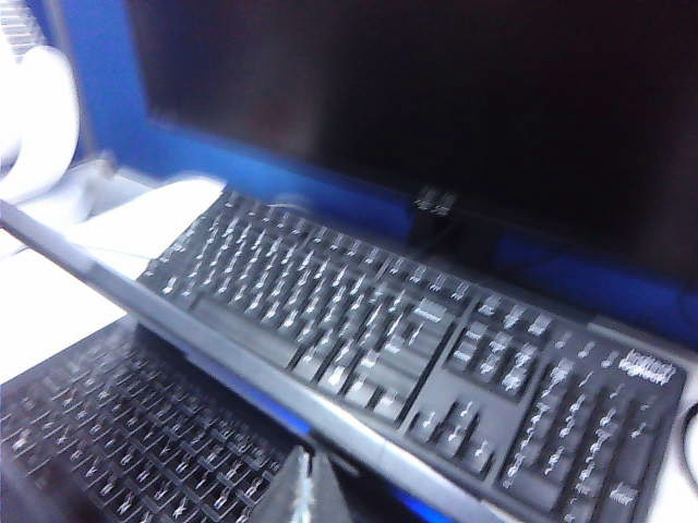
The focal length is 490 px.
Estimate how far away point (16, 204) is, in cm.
62.4
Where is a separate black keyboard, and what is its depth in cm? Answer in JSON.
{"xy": [529, 408], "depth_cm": 33.7}
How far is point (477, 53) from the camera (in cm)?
29.1
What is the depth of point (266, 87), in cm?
39.3
